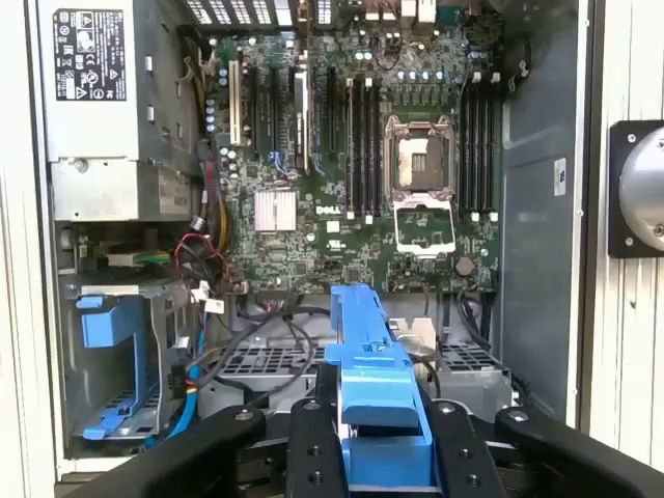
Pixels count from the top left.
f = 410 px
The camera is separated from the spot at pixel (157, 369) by 389 millimetres.
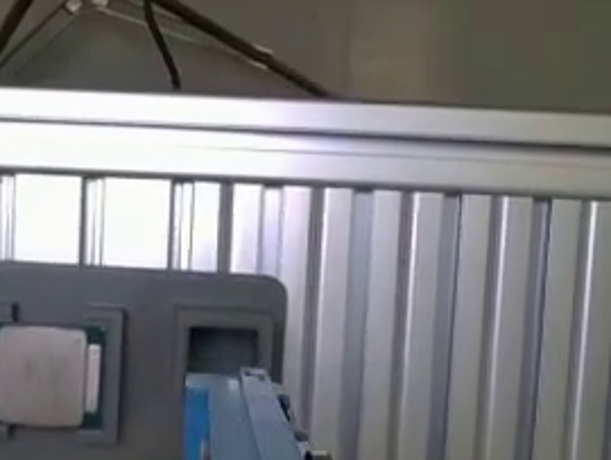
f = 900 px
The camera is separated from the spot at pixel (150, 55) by 1155 millimetres.
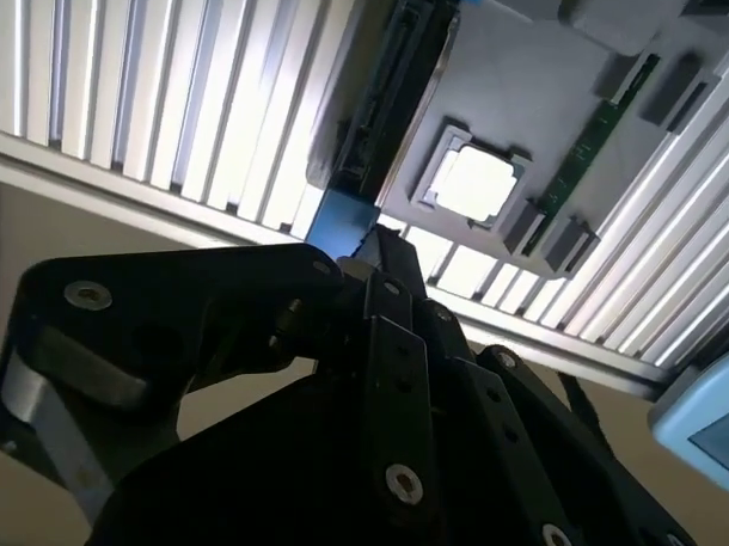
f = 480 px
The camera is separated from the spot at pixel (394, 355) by 92 millimetres.
